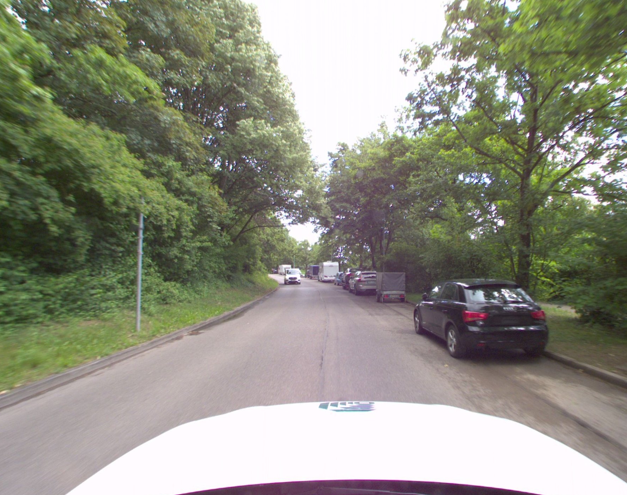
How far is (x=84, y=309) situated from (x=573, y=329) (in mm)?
11171

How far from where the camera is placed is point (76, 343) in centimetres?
636

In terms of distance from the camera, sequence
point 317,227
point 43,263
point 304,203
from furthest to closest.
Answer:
point 317,227
point 304,203
point 43,263

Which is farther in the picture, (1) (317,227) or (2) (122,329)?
(1) (317,227)

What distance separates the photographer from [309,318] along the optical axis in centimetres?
1169

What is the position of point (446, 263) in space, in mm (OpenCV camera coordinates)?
(5673, 665, 14013)

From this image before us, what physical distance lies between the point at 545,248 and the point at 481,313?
5.11 m

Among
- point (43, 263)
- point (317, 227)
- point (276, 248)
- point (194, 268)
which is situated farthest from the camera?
point (276, 248)

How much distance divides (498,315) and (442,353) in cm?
150

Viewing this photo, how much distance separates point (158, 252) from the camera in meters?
11.6

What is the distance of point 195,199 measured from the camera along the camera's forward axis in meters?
12.0

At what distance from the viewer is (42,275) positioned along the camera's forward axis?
322 inches

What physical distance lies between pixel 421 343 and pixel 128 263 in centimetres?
787

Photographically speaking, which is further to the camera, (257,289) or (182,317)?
(257,289)

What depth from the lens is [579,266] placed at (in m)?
8.23

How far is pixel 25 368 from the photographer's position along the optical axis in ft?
16.8

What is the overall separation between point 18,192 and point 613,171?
38.1 ft

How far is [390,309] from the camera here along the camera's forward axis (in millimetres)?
13900

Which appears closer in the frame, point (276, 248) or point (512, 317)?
point (512, 317)

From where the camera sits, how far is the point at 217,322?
11910mm

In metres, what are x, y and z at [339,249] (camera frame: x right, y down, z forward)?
(4.58, 0.46, 57.82)

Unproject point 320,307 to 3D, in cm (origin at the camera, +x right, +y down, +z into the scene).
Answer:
(35, 270, 1517)

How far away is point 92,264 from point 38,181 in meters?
3.19
